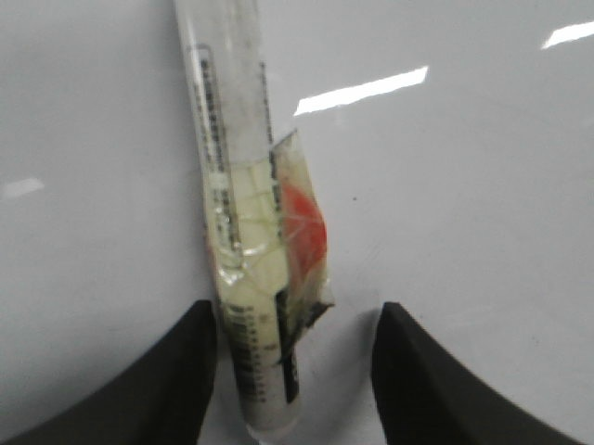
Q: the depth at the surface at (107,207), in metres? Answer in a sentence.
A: From the viewpoint of this photo, the surface at (107,207) is 0.115 metres away.
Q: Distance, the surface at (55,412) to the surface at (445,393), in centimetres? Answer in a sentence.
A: The actual distance between the surface at (55,412) and the surface at (445,393) is close to 10.5 centimetres.
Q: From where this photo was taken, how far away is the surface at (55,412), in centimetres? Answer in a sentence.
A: In camera coordinates, the surface at (55,412) has a depth of 12.4 centimetres.
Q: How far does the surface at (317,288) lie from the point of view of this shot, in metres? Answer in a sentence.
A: The surface at (317,288) appears at a camera distance of 0.114 metres.
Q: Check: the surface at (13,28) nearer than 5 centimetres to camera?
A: No
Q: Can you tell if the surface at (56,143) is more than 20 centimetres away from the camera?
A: No
